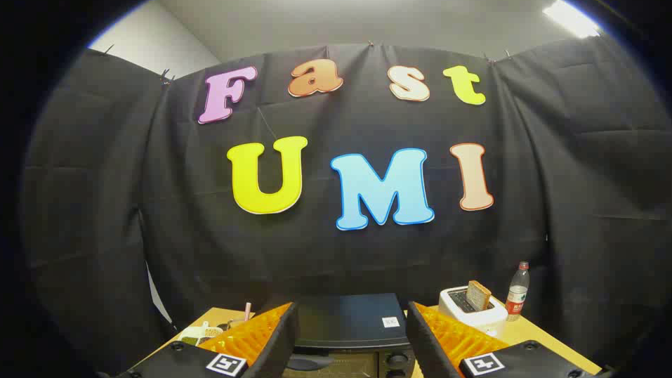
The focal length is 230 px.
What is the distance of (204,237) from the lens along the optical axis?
789 millimetres

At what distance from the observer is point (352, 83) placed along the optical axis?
2.910ft

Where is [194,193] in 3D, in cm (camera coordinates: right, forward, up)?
(-58.2, 81.8, -0.1)

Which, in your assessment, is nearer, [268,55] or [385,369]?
[385,369]

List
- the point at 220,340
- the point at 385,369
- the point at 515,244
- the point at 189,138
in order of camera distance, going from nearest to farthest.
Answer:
the point at 220,340 → the point at 385,369 → the point at 515,244 → the point at 189,138

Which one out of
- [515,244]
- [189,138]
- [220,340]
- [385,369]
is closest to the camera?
[220,340]

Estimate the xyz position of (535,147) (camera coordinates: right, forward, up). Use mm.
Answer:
(901, 752, 268)

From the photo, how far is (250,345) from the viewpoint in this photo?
0.253ft

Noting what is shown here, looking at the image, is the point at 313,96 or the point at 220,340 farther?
the point at 313,96

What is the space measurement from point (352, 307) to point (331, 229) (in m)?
0.39

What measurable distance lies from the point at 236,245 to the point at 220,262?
4.45 inches

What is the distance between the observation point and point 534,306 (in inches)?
24.41

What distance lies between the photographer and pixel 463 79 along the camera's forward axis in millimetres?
906

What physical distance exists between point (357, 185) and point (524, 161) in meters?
0.78

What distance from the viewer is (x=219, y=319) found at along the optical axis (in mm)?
635

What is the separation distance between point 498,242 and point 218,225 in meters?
1.13

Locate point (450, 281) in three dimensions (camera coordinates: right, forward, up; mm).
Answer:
(442, 744, -402)

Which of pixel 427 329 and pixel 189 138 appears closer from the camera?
pixel 427 329

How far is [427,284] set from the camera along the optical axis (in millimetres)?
748

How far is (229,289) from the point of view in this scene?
75.7cm

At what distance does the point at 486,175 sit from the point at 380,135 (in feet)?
1.55

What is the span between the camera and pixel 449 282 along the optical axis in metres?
0.74

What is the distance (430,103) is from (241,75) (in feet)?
2.86
